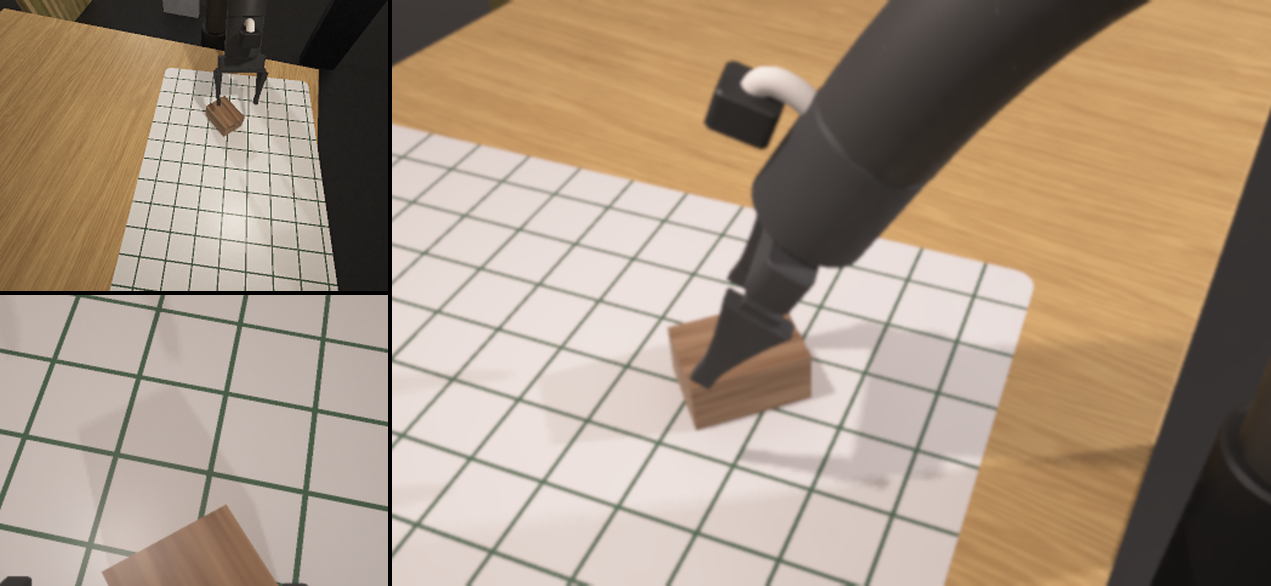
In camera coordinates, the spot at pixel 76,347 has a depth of 10.3 inches.
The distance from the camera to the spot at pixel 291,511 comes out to 8.7 inches.
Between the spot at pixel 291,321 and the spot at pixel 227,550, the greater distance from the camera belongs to the spot at pixel 291,321.
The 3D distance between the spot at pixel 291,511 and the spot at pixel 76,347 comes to 6.1 inches.
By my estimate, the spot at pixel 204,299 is 11.2 inches from the camera.
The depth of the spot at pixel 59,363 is 10.1 inches.
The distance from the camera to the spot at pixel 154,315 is 10.9 inches.
